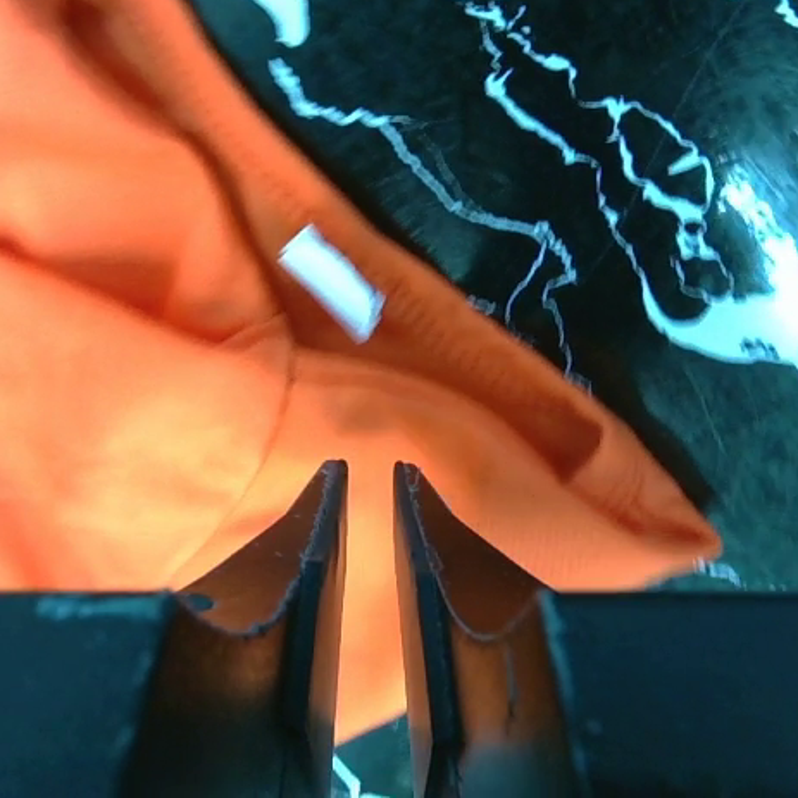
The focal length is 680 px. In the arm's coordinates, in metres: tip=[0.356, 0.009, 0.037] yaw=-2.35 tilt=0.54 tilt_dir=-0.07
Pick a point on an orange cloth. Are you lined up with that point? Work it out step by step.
Orange cloth: pixel (87, 388)
Spot straight below the gripper: (382, 458)
Error right in the image ≈ -0.078 m
Error up in the image ≈ 0.008 m
Image right, in the arm's axes = (cos(yaw), sin(yaw)) = (cos(-2.35), sin(-2.35)) = (-0.703, -0.711)
Image up, in the arm's axes = (-sin(yaw), cos(yaw)) = (0.711, -0.703)
Move = error right × image right + error up × image up = -0.078 × (-0.703, -0.711) + 0.008 × (0.711, -0.703) = (0.061, 0.050) m
Goal = tip + move = (0.356, 0.009) + (0.061, 0.050) = (0.417, 0.059) m
Distance to move = √(0.061² + 0.050²) = 0.079 m
Lined up (within 0.02 m)? 0.079 ≥ 0.02, so no
